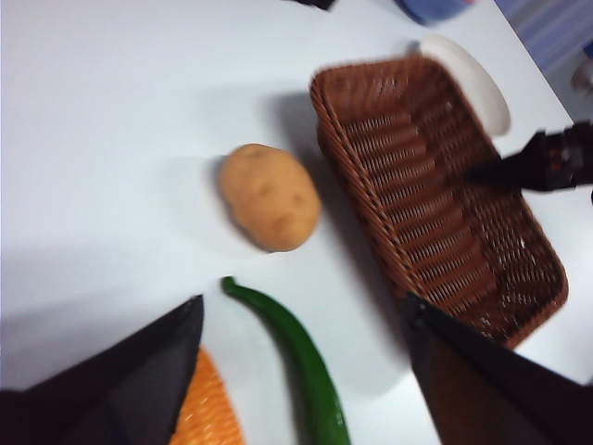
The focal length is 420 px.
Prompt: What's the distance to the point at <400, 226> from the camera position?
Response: 43.2 centimetres.

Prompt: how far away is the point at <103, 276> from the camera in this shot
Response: 27.6 centimetres.

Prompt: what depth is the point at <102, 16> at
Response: 37.3 centimetres.

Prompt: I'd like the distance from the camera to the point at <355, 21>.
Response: 61.5 centimetres.

